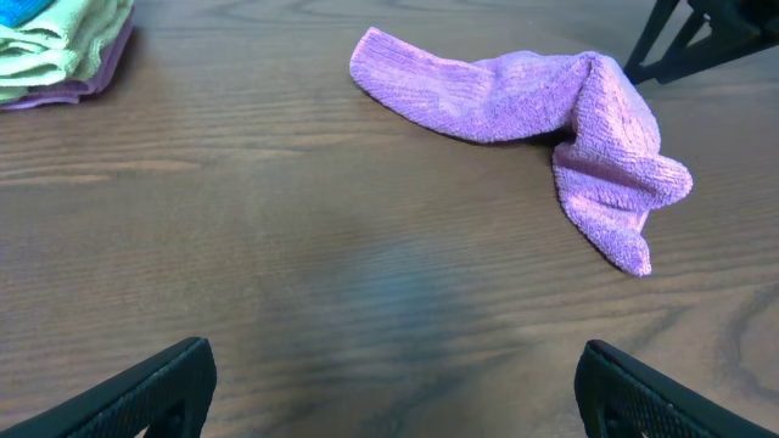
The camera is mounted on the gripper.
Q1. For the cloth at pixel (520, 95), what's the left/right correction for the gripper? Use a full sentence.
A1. To line the gripper up with the cloth at pixel (520, 95), it needs to move 9.9 cm to the right.

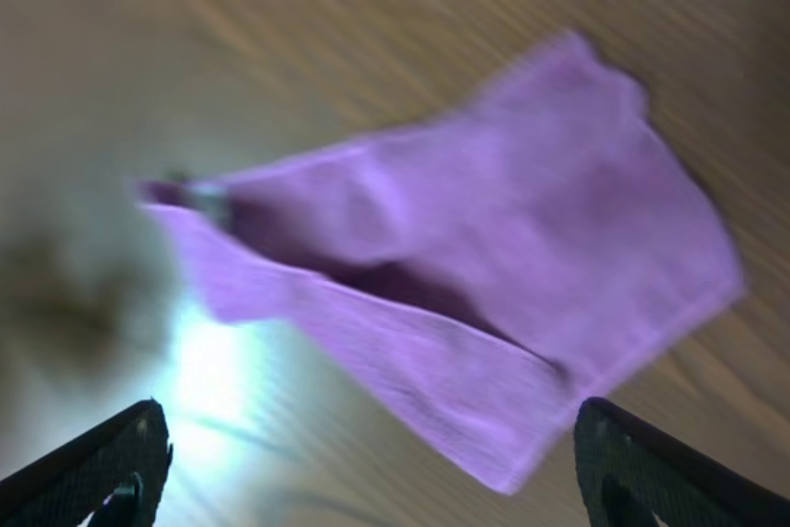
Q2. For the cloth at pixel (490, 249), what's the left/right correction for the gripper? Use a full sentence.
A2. To line the gripper up with the cloth at pixel (490, 249), it needs to move 7.3 cm to the right.

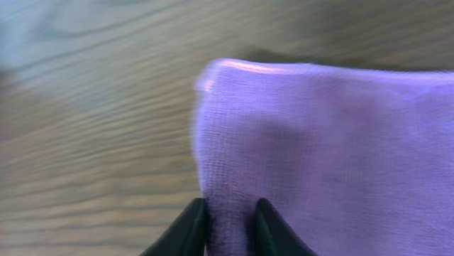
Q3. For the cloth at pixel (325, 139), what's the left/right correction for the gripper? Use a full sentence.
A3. To line the gripper up with the cloth at pixel (325, 139), it needs to move 5.0 cm to the right.

